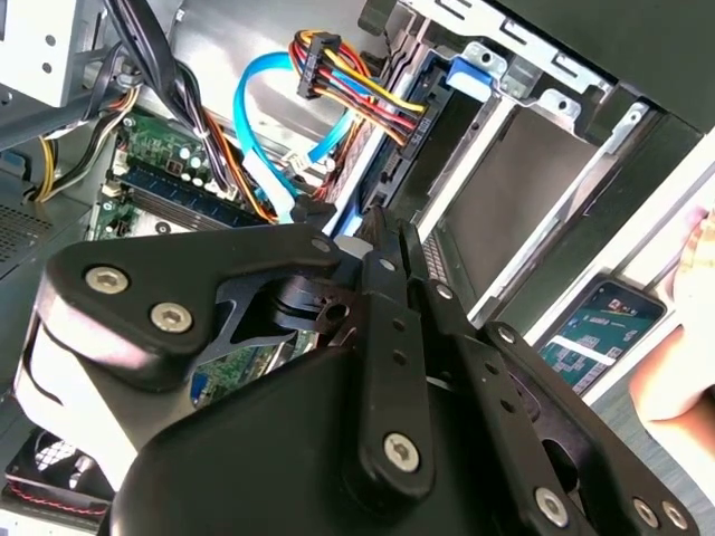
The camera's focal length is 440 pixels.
The distance between the lens and pixel (580,102) is 167 mm.
As the crow flies, pixel (442,97) to pixel (59,428) is 160 mm.
Pixel (27,485) is at a depth of 298 mm.
The distance of pixel (580,102) from pixel (612,487) is about 140 mm.
Of pixel (442,97) and pixel (69,375), the camera is farther from pixel (442,97).
distance from pixel (446,363) to pixel (27,485) is roughly 339 mm
Of the two, pixel (446,363) and pixel (59,428), the one nearest the camera is pixel (59,428).
The camera depth at pixel (612,487) is 80 mm.
